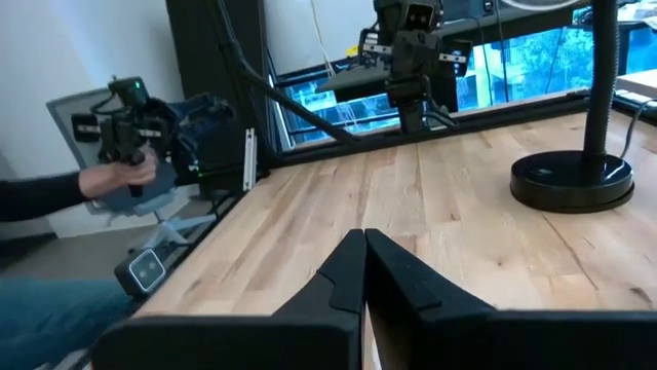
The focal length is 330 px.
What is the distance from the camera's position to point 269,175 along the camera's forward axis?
777mm

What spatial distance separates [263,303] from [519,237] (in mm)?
288

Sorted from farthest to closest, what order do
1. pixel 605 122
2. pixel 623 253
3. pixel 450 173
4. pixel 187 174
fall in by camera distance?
1. pixel 187 174
2. pixel 450 173
3. pixel 605 122
4. pixel 623 253

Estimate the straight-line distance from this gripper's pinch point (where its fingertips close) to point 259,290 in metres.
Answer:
0.31

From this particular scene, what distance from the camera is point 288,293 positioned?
0.37 meters

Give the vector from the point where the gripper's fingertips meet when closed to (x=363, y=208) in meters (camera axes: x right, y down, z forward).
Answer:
(0.034, 0.013, 0.402)

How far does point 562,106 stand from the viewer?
662mm

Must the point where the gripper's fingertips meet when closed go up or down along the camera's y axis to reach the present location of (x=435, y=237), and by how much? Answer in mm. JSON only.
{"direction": "down", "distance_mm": 41}

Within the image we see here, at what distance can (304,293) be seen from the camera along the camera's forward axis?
0.213 feet

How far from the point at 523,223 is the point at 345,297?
382 mm

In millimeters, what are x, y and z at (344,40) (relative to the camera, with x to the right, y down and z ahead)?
(82, -1216, 2754)

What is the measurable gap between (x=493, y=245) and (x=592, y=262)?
8.6 cm

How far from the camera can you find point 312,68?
294.5 cm

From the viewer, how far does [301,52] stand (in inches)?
113.07

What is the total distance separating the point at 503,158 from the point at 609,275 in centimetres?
29.4

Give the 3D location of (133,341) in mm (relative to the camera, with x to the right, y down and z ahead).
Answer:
(-21, 16, 35)

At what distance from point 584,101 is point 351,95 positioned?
617mm

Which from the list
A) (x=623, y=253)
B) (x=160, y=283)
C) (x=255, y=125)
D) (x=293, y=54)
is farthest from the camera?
(x=293, y=54)

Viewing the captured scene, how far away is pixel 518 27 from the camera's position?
91.8 centimetres

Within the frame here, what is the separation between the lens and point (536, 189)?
390 millimetres

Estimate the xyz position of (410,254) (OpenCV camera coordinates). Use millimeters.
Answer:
(19, 17, 83)

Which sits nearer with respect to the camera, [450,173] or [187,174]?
[450,173]

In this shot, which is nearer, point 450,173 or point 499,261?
point 499,261

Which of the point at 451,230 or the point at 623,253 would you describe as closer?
the point at 623,253

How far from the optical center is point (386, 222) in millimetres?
456

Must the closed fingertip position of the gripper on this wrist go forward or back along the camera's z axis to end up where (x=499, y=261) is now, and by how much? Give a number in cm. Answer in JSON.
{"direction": "forward", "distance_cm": 22.4}

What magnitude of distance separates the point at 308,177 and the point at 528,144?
1.349 feet
